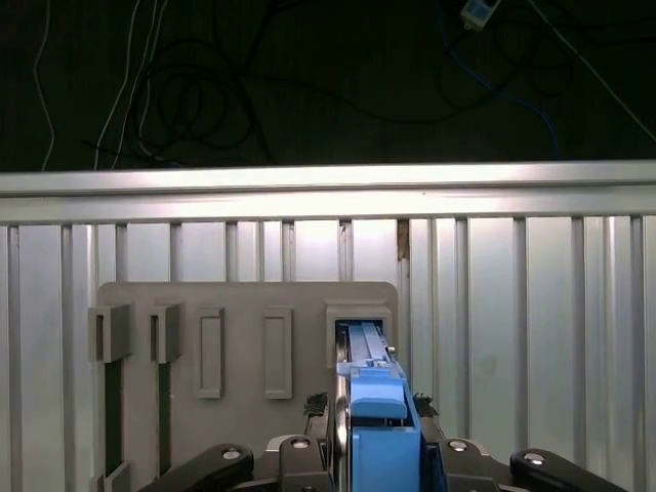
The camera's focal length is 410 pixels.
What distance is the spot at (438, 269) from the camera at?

280 mm

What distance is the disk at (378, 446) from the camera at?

120 mm

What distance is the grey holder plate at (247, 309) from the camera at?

274 mm

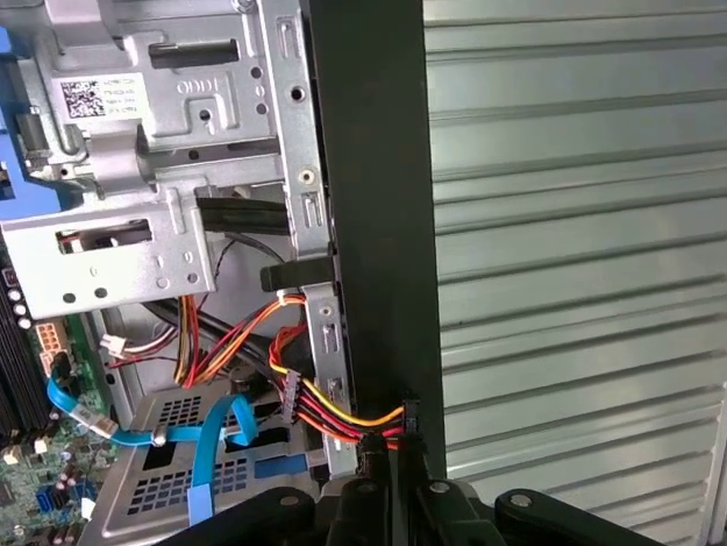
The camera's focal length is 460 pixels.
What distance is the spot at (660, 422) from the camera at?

453 mm

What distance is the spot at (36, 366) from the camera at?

293 mm

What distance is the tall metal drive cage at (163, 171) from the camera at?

148 mm

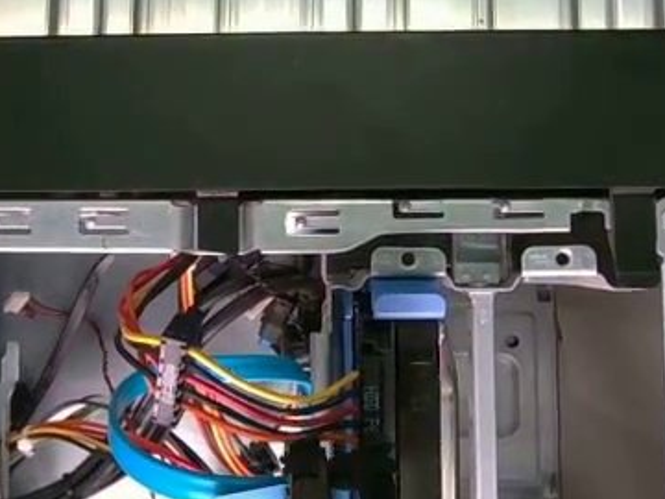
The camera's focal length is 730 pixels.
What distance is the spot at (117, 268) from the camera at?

322 mm

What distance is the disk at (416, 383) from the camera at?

178 mm

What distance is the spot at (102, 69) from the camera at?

158 mm

